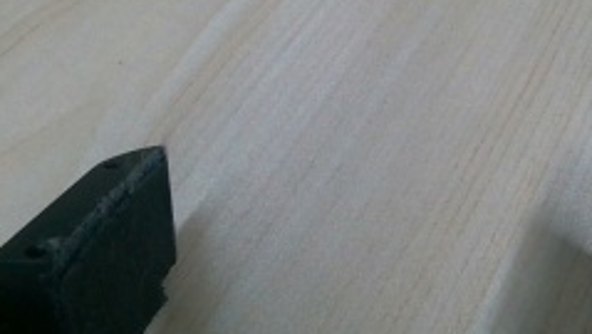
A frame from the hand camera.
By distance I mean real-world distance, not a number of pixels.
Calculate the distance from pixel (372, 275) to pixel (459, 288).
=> 0.6 in
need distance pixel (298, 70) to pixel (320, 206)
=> 1.3 in
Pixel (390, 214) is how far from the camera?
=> 4.2 in
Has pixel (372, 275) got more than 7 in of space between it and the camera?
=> no
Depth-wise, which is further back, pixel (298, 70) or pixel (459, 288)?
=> pixel (298, 70)
